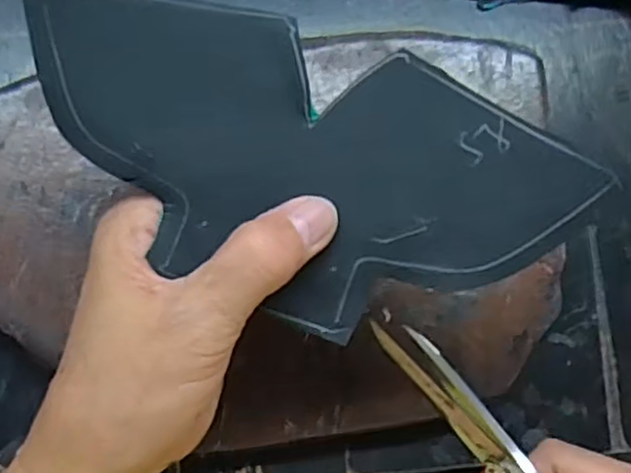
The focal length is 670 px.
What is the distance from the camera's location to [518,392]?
317 mm

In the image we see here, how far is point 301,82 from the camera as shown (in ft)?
0.709

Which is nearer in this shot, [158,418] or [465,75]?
[158,418]

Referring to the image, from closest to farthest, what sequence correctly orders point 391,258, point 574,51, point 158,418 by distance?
point 158,418
point 391,258
point 574,51

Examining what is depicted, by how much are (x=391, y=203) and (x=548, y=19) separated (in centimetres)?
19.0

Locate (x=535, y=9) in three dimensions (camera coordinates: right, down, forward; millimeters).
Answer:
(110, -114, 353)

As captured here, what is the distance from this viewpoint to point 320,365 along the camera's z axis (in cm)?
28.6

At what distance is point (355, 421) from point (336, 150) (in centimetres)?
12.6

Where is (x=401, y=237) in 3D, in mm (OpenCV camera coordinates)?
(27, 1, 217)

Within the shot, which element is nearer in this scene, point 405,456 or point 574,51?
point 405,456

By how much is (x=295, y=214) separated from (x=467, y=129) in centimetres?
6.1

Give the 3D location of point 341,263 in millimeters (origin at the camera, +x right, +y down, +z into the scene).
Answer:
(8, 9, 219)

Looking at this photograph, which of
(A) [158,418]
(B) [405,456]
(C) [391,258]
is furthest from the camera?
(B) [405,456]

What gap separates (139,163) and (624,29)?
0.270m

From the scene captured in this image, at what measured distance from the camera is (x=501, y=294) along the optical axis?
0.987 ft

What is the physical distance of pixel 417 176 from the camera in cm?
21.8

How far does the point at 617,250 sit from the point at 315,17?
0.184 meters

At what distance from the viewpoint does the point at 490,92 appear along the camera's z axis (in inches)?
12.56

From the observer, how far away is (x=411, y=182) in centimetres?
21.8

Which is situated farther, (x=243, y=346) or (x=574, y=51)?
(x=574, y=51)

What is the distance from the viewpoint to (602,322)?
330 mm

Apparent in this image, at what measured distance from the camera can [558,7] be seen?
1.165ft

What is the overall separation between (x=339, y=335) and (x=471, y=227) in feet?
0.178
